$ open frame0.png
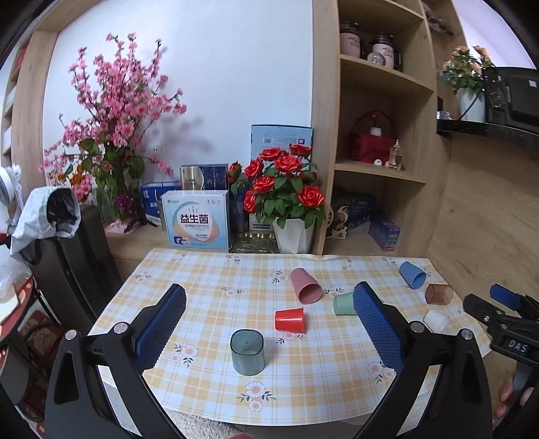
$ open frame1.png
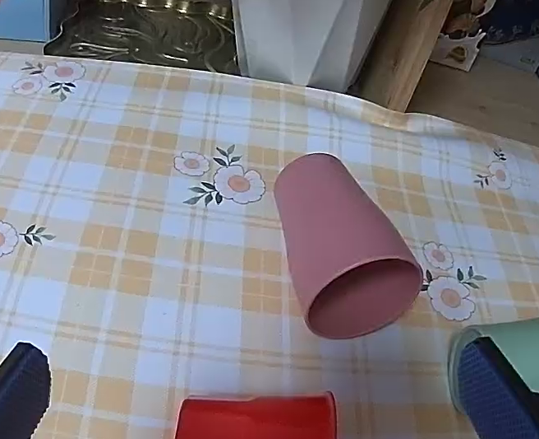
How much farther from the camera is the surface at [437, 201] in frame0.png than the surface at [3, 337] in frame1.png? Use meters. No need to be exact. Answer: 0.40 m
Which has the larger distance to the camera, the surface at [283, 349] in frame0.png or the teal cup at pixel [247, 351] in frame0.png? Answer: the surface at [283, 349] in frame0.png
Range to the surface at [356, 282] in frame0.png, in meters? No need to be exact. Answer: around 0.64 m
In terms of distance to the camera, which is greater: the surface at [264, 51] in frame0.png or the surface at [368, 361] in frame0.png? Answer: the surface at [264, 51] in frame0.png
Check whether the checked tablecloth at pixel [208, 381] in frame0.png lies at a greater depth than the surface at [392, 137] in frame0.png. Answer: no
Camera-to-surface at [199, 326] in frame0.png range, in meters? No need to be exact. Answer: around 0.46 m
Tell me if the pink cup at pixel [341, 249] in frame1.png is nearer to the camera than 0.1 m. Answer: no
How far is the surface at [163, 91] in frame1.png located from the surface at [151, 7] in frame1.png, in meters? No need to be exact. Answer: around 0.23 m
